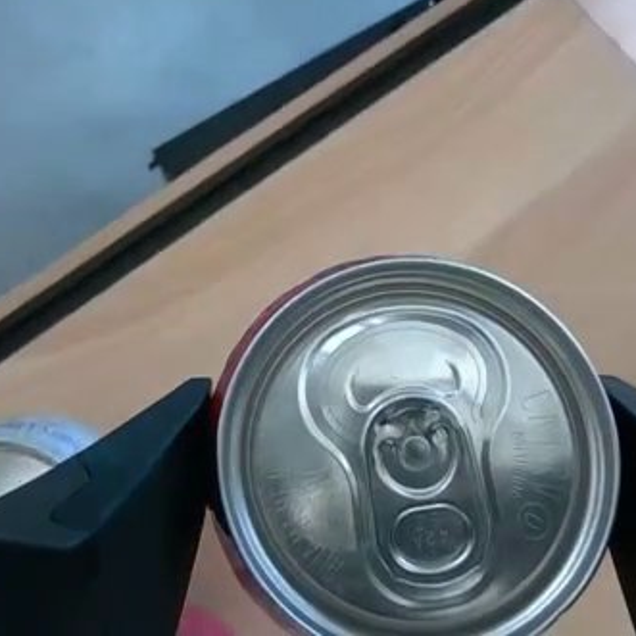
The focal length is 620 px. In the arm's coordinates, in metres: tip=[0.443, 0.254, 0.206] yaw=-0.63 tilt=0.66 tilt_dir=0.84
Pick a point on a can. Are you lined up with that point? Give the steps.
Can: at (417, 454)
Where the gripper would land if lowered vertically: (376, 404)
Offset right in the picture ≈ 0.002 m
Offset up in the picture ≈ -0.010 m
Picture right, in the arm's axes = (cos(yaw), sin(yaw)) = (cos(-0.63), sin(-0.63)) = (0.808, -0.589)
Picture up, in the arm's axes = (-sin(yaw), cos(yaw)) = (0.589, 0.808)
Move = offset right × picture right + offset up × picture up = 0.002 × (0.808, -0.589) + (-0.010) × (0.589, 0.808) = (-0.004, -0.009) m
Goal = tip + move = (0.443, 0.254) + (-0.004, -0.009) = (0.439, 0.245) m
Length of the move = √((-0.004)² + (-0.009)²) = 0.010 m
Lined up (within 0.02 m)? 0.010 < 0.02, so yes
